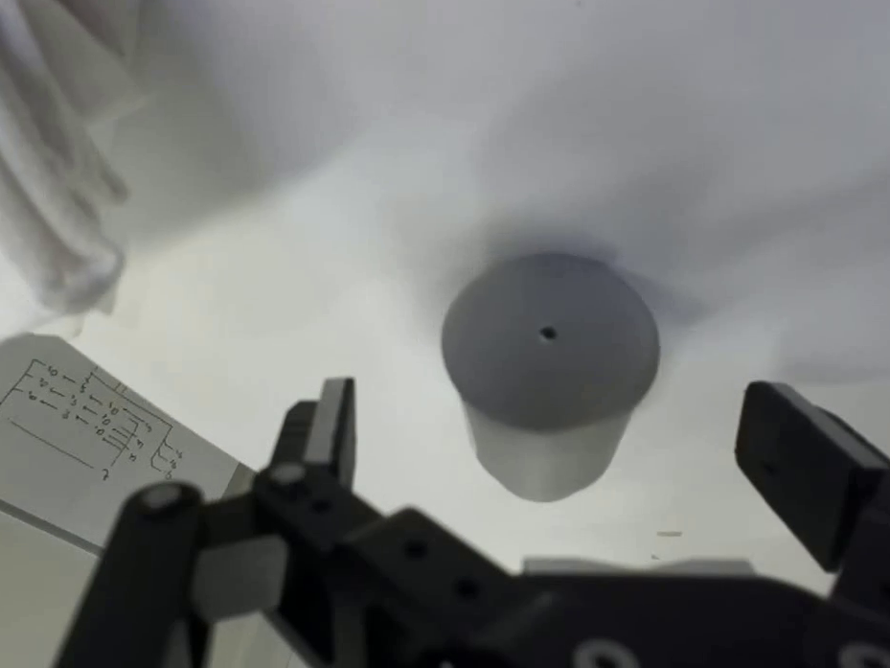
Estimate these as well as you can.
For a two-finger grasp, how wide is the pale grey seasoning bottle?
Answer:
0.045 m
